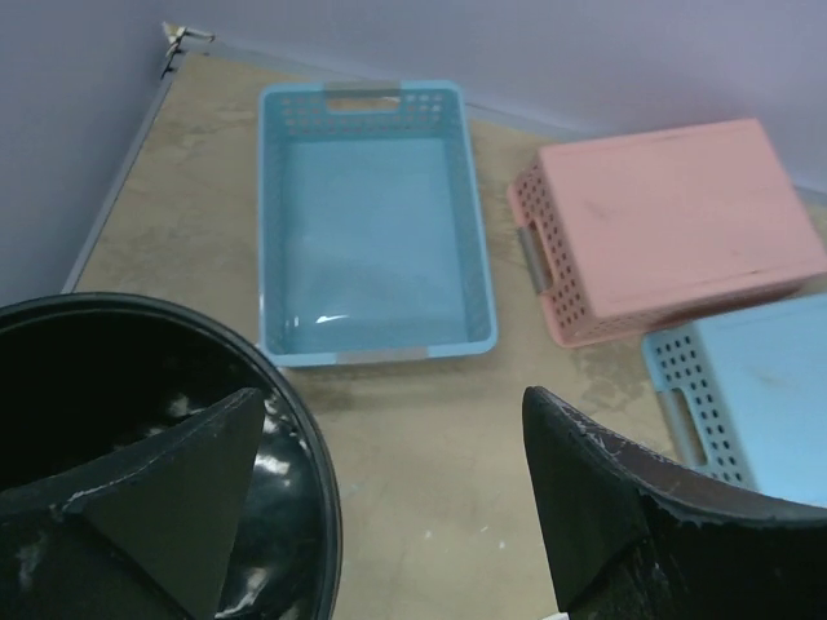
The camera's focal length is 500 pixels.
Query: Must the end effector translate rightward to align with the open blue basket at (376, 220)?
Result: no
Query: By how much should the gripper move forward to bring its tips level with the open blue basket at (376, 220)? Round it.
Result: Something like 38 cm.
